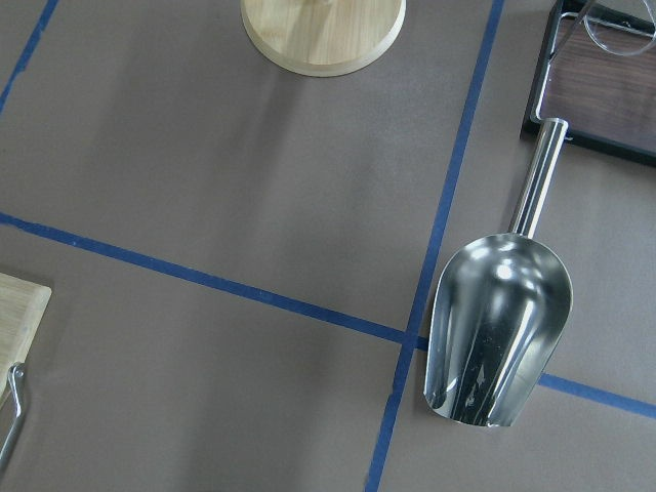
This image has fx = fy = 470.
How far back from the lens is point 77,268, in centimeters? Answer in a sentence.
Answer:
The z-distance from the camera to point 77,268 is 39.0 cm.
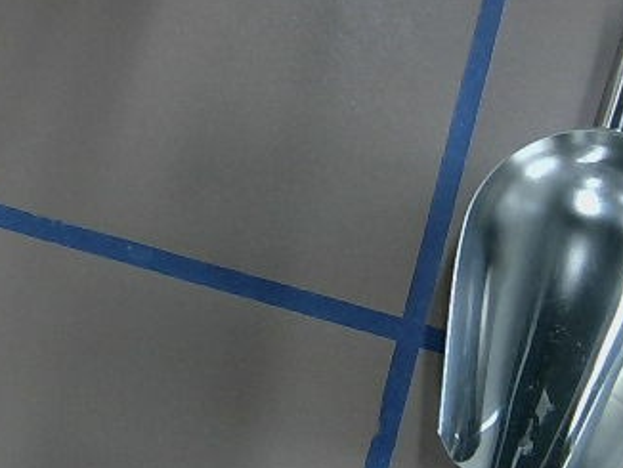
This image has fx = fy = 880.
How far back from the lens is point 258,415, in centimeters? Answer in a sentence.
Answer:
The z-distance from the camera to point 258,415 is 37.5 cm.
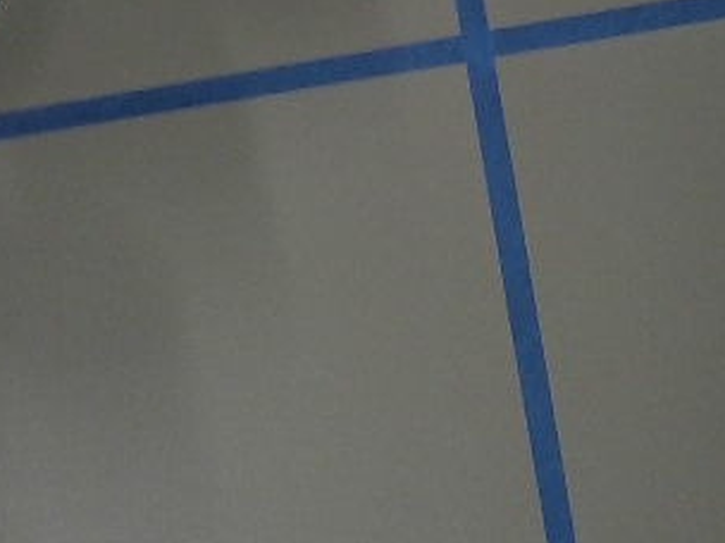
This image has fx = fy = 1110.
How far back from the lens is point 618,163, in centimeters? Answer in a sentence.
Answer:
The z-distance from the camera to point 618,163 is 38.1 cm.
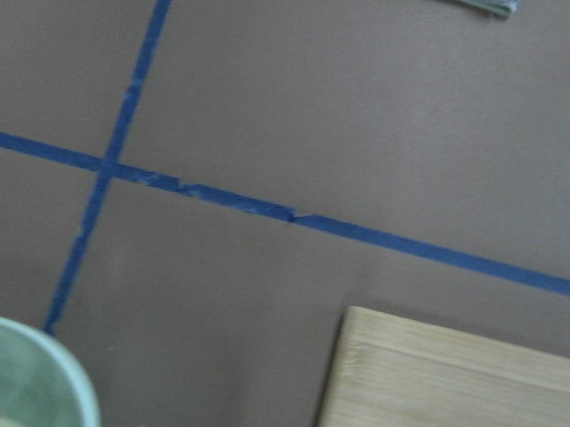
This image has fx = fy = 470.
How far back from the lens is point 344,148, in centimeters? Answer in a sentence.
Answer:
The z-distance from the camera to point 344,148 is 31.8 cm.
